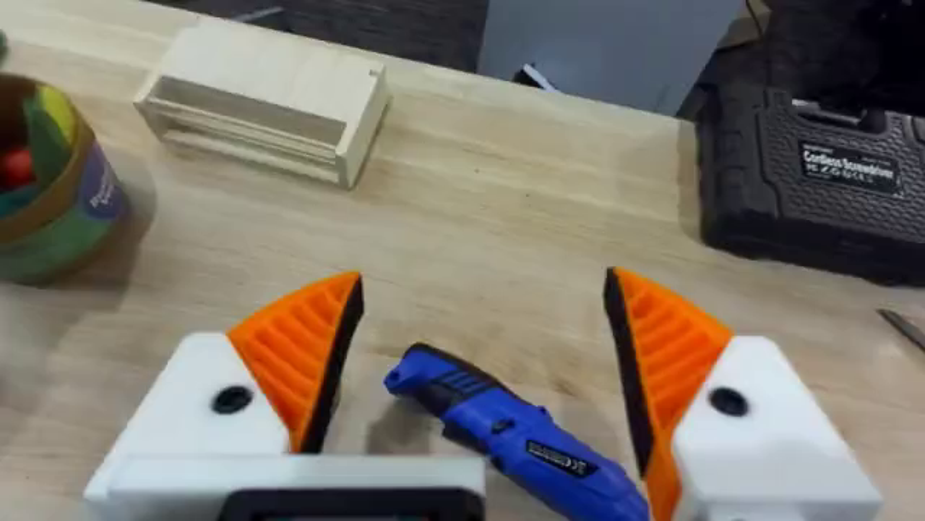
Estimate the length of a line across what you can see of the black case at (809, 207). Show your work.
Physical span ≈ 13.9 cm
Opposite edges: (799, 262), (826, 118)
Span in pixels = √((826 − 799)² + (262 − 118)²) = 147 px
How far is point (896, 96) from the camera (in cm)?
167.5
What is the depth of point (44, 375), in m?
0.387
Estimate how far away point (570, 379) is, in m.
0.425
